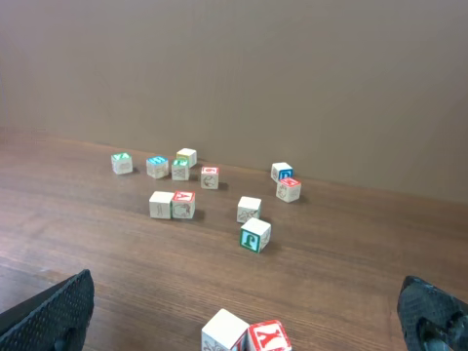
need to line the fingers up with the pale wooden cube at column 183, row 201, which way, left or right?
left

Along the tool's pointing axis, how far past the tip is the red-faced cube at column 267, row 337 in inches?
4.3

does the gripper need to shift right to line up with the red-faced cube at column 267, row 337
yes

How much more forward travel do the fingers need to be level with the pale wooden cube at column 183, row 201 in inches?
12.9

